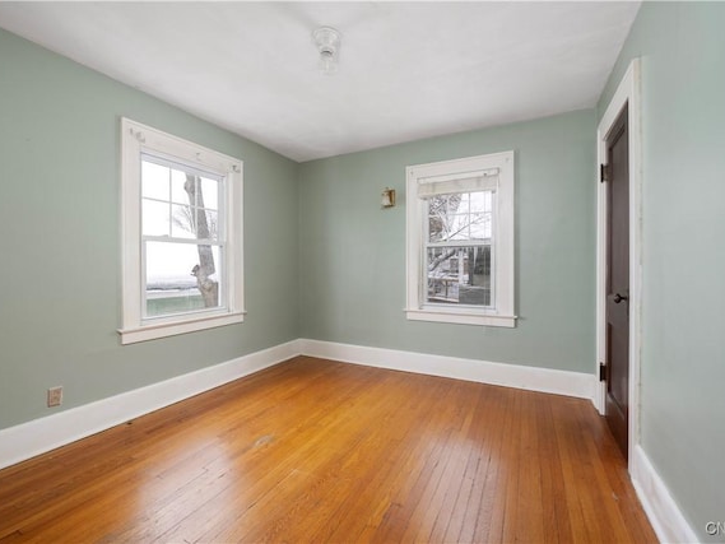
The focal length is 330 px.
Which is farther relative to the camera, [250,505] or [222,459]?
[222,459]

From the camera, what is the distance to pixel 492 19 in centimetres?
189

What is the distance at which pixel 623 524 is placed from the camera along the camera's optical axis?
1.53m

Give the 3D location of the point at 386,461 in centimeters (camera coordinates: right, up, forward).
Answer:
(14, -116, 199)

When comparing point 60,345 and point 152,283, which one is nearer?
point 60,345

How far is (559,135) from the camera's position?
10.1 feet

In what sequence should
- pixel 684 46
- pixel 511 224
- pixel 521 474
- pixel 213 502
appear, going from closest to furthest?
pixel 684 46 < pixel 213 502 < pixel 521 474 < pixel 511 224

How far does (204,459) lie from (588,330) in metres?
3.23

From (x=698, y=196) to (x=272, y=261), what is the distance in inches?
141

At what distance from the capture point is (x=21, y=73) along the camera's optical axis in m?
1.90

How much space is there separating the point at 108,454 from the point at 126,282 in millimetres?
1177

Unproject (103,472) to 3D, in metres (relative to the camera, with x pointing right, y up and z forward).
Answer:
(-1.50, -1.16, 1.82)

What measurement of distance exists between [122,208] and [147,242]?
33 cm

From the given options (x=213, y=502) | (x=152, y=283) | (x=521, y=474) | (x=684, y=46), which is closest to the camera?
(x=684, y=46)

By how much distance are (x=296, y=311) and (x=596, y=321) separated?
325 centimetres

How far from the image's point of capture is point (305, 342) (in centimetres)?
435

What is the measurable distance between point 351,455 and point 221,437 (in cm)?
93

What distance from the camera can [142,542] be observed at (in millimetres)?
1353

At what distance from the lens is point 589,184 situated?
3004mm

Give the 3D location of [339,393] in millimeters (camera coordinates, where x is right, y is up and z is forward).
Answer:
(-223, -1142, 3063)

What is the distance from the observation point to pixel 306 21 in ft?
6.07

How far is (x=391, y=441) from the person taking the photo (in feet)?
7.33

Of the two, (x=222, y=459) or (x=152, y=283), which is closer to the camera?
(x=222, y=459)
